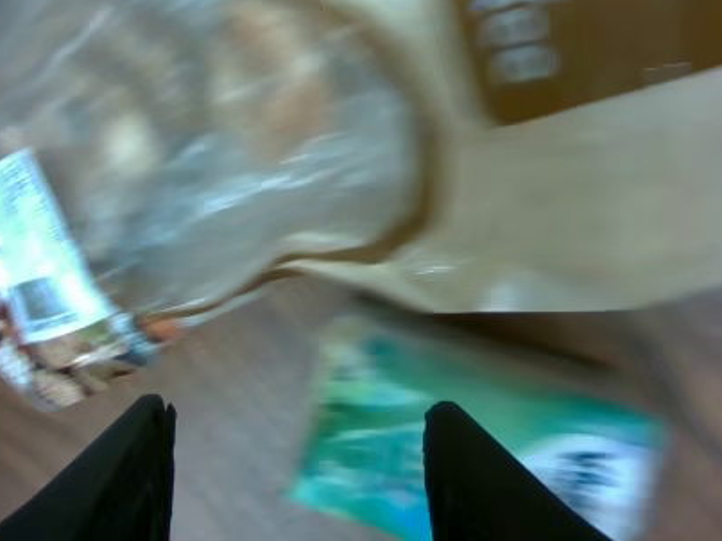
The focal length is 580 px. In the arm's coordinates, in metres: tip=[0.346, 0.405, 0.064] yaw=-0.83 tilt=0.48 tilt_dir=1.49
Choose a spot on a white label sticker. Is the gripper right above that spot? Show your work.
White label sticker: pixel (58, 301)
Going straight down, the gripper lands at: (375, 351)
Offset right in the image ≈ -0.087 m
Offset up in the image ≈ 0.006 m
Image right, in the arm's axes = (cos(yaw), sin(yaw)) = (cos(-0.83), sin(-0.83)) = (0.675, -0.738)
Image up, in the arm's axes = (-sin(yaw), cos(yaw)) = (0.738, 0.675)
Move = offset right × image right + offset up × image up = -0.087 × (0.675, -0.738) + 0.006 × (0.738, 0.675) = (-0.054, 0.068) m
New position = tip + move = (0.346, 0.405) + (-0.054, 0.068) = (0.292, 0.473) m
Distance to move = √((-0.054)² + 0.068²) = 0.087 m
Lined up (within 0.02 m)? 0.087 ≥ 0.02, so no
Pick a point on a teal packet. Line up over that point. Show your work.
Teal packet: pixel (583, 441)
Going straight down, the gripper lands at: (375, 351)
Offset right in the image ≈ 0.044 m
Offset up in the image ≈ -0.012 m
Image right, in the arm's axes = (cos(yaw), sin(yaw)) = (cos(-0.83), sin(-0.83)) = (0.675, -0.738)
Image up, in the arm's axes = (-sin(yaw), cos(yaw)) = (0.738, 0.675)
Move = offset right × image right + offset up × image up = 0.044 × (0.675, -0.738) + (-0.012) × (0.738, 0.675) = (0.021, -0.041) m
New position = tip + move = (0.346, 0.405) + (0.021, -0.041) = (0.367, 0.364) m
Distance to move = √(0.021² + (-0.041)²) = 0.046 m
Lined up already (within 0.02 m)? 0.046 ≥ 0.02, so no
